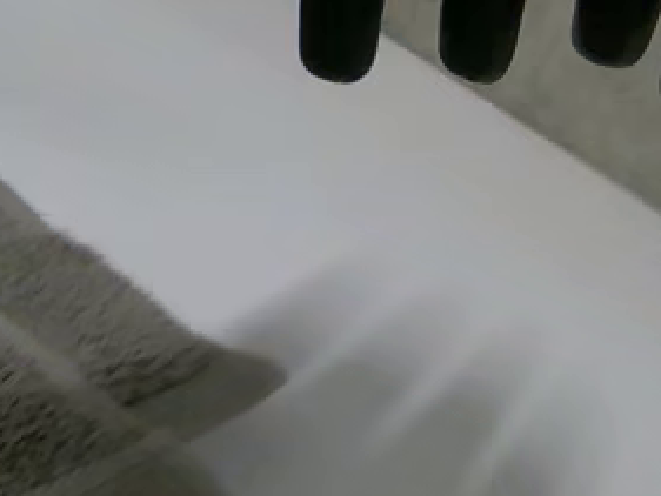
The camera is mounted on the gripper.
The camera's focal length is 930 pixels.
In the real scene, pixel column 528, row 78 and pixel column 163, row 31 are separated by 223 mm, point to point.
The distance from the camera to pixel column 626, row 297 is 382 mm.
Pixel column 513, row 128 has a depth from the camera of 506 mm.
Pixel column 431, row 1 is at a depth of 538 mm.
From the viewpoint of this photo, pixel column 601, row 200 is 469 mm away.
The depth of pixel column 528, row 78 exceeds that of pixel column 370, row 142 by 131 mm.
Pixel column 163, row 31 lies at roughly 392 mm from the camera.
